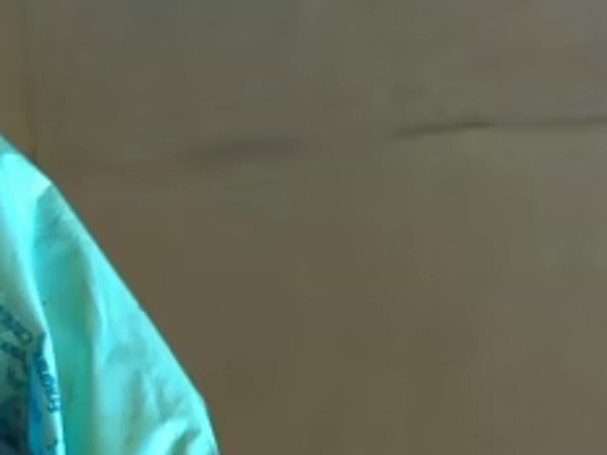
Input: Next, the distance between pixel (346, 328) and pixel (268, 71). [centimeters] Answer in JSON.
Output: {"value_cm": 9.5}
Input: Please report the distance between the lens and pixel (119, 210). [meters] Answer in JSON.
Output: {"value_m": 0.265}
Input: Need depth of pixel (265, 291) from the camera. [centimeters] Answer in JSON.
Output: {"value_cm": 28.5}
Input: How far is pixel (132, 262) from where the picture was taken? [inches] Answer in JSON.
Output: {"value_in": 10.8}
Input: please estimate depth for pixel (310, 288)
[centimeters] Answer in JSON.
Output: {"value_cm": 28.6}
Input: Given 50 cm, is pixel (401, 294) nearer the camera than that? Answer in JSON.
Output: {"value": true}
